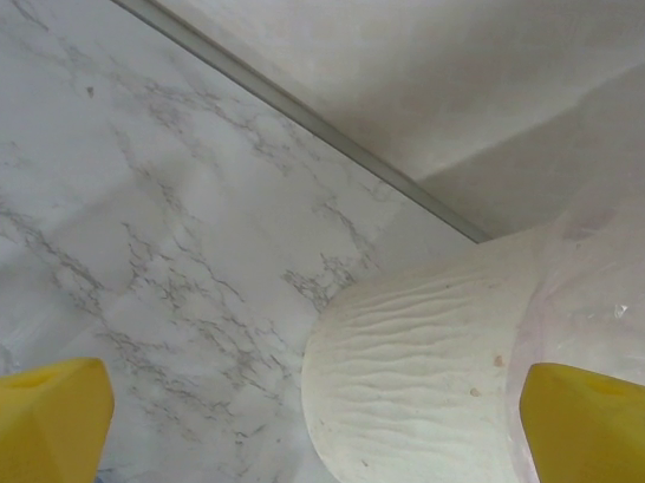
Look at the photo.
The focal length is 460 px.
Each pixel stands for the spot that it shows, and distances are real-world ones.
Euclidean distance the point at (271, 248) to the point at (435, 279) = 165 millimetres
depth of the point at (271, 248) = 446 millimetres
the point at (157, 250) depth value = 375 millimetres
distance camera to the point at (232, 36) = 457 millimetres
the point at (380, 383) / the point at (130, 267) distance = 212 millimetres
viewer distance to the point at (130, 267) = 358 millimetres
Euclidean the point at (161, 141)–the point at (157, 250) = 98 millimetres
